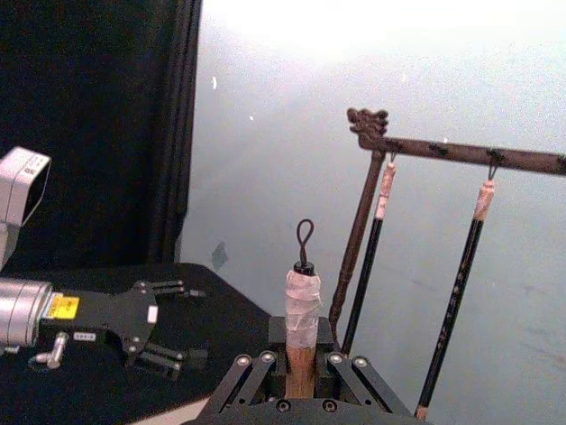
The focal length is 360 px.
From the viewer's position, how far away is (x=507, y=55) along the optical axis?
1.289 ft

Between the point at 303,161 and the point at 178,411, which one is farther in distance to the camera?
the point at 303,161

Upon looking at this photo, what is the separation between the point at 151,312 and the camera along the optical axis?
1.142 feet

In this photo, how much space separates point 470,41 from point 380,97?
5.14 inches

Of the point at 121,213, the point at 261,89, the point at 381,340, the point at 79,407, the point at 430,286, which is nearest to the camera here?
the point at 79,407

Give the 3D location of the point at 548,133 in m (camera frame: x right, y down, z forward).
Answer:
(0.274, -0.082, 0.363)

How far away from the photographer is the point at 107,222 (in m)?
0.90

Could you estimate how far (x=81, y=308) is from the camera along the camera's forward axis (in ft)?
1.08

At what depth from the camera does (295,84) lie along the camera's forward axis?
0.66 meters

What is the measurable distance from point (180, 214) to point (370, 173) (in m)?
0.74

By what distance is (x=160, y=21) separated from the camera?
2.888ft

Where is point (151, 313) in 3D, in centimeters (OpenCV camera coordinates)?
(-12.9, 9.9, 34.7)

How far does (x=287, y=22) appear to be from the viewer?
67.7 centimetres

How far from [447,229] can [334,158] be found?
21.6cm

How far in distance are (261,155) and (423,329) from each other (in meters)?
0.45

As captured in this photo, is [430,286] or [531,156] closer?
[531,156]

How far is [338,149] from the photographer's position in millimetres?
576

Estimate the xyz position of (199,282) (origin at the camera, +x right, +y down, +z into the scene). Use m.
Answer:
(-0.186, 0.157, 0.790)

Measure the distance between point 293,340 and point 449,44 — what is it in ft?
1.48

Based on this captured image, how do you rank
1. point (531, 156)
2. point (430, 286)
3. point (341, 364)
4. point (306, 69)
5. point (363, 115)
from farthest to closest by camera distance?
point (306, 69)
point (430, 286)
point (363, 115)
point (531, 156)
point (341, 364)

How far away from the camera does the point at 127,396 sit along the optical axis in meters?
0.41

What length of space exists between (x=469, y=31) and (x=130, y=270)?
2.488 ft

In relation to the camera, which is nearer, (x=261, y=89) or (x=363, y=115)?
(x=363, y=115)
